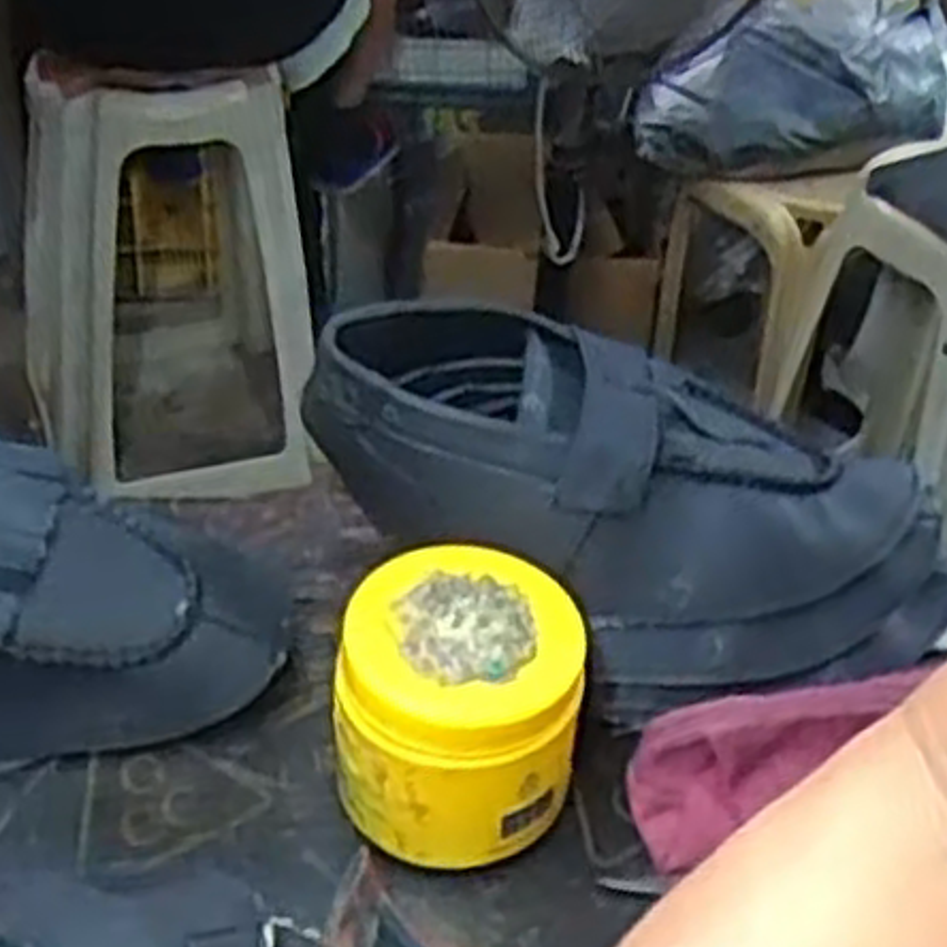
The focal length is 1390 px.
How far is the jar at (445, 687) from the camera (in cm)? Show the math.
Edge pixels: (459, 543), (459, 871)
Real span ≈ 13.1 cm
Span in pixels = 871 - 543 = 328 px
Distance = focal length × real span / span in pixels = 1390 × 13.1 / 328 = 55.5 cm
